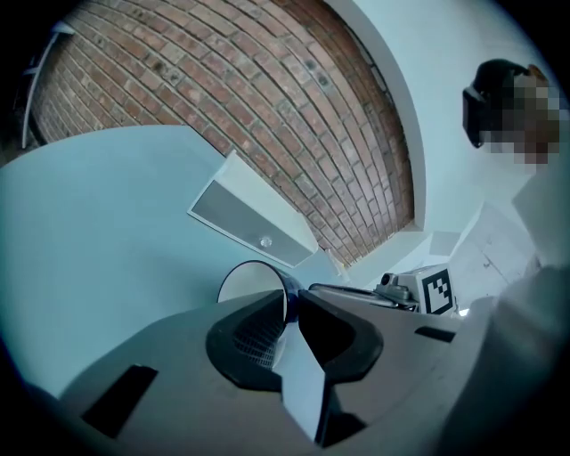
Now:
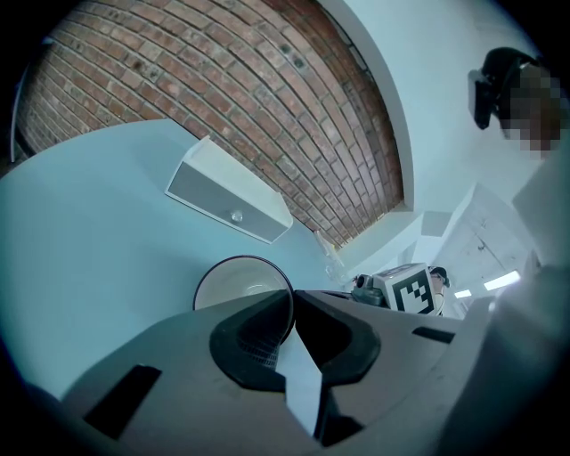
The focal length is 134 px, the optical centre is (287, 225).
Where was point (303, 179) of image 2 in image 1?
[319, 198]
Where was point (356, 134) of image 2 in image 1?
[374, 155]
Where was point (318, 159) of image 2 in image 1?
[336, 179]
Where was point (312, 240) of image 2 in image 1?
[325, 259]
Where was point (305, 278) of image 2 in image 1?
hidden
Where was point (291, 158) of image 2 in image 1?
[310, 176]
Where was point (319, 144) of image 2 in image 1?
[338, 164]
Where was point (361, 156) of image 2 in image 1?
[376, 177]
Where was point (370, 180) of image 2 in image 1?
[384, 200]
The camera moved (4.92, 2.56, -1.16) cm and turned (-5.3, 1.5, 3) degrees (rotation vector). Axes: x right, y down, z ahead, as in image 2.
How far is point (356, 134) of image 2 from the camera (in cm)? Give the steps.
In image 1: (374, 155)
Lens distortion: too large to triangulate
Depth by eye ≈ 49.0 cm
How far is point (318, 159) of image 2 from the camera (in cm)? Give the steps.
In image 1: (336, 179)
Lens distortion: small
With the camera's turn undone = (336, 179) rotated by (5.3, -1.5, -3) degrees = (331, 163)
Parallax in x = 331 - 318 = 13 px
Pixels from centre = 331 - 287 = 44 px
Depth = (focal length * move right - pixels from centre * move ahead) / parallax = (134 * 4.92 - 44 * (-1.16)) / 13 = (659.28 - (-51.04)) / 13 = 710.32 / 13 = 54.6 cm
